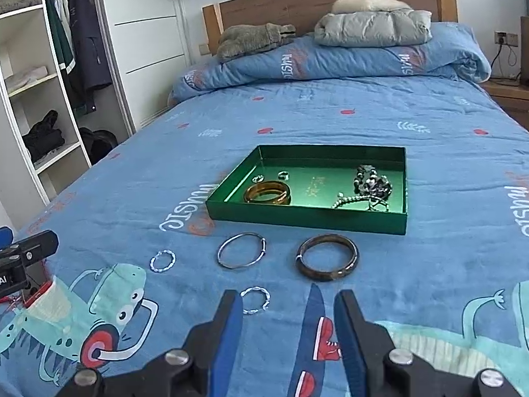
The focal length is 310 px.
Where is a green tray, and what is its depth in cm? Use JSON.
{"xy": [322, 171], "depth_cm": 57.2}
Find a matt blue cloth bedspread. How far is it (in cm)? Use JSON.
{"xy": [512, 270], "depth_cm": 30.4}
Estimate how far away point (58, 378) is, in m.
0.278
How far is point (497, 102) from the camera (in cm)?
128.7
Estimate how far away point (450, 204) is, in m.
0.436
